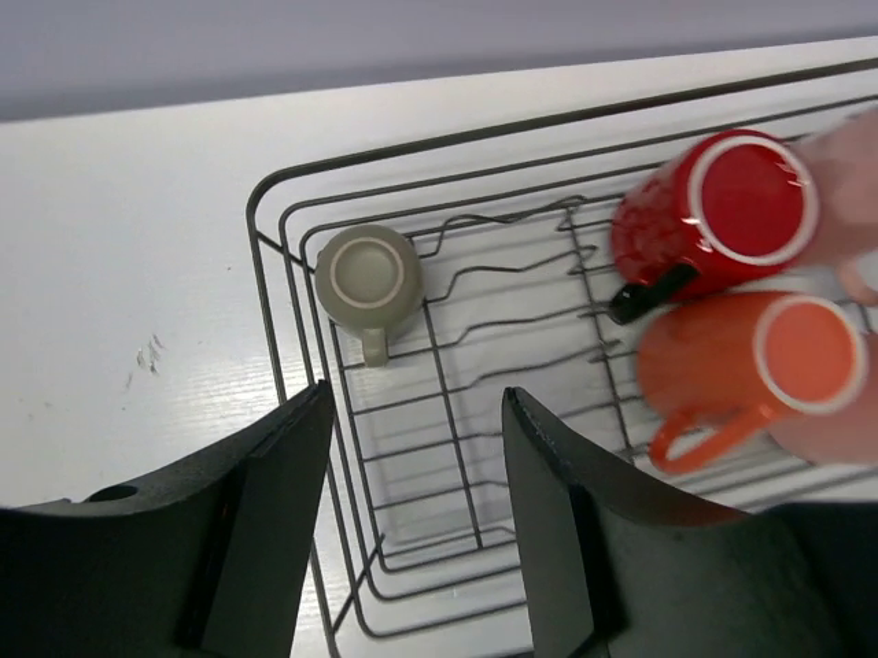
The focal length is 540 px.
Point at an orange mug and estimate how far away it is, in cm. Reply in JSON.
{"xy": [742, 362], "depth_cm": 26.1}
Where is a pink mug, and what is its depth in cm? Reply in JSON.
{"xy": [840, 156], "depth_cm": 28.2}
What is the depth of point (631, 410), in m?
0.375
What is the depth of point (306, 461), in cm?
12.3
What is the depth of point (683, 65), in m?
0.404
